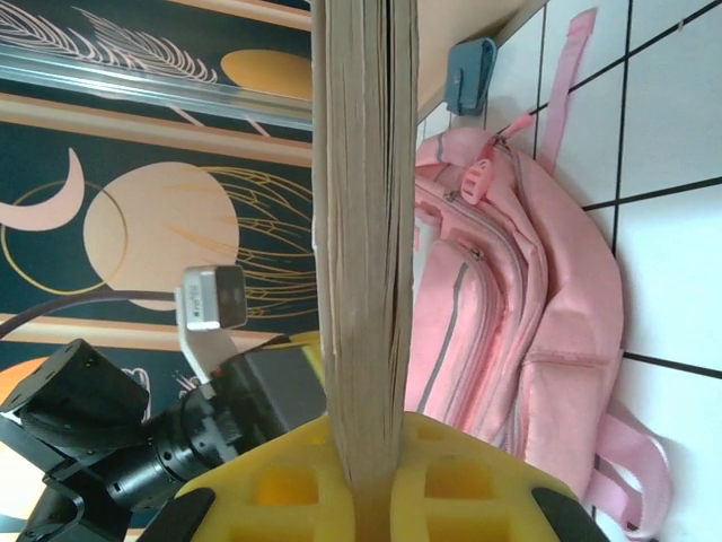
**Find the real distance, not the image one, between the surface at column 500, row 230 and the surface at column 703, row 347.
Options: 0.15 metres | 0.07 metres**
0.15 metres

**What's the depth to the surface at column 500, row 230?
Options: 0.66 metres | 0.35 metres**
0.35 metres

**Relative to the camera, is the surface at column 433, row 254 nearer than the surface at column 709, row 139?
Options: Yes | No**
No

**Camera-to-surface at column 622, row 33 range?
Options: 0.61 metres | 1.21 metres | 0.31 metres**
0.31 metres

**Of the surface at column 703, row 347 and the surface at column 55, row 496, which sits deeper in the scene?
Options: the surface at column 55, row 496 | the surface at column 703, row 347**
the surface at column 55, row 496

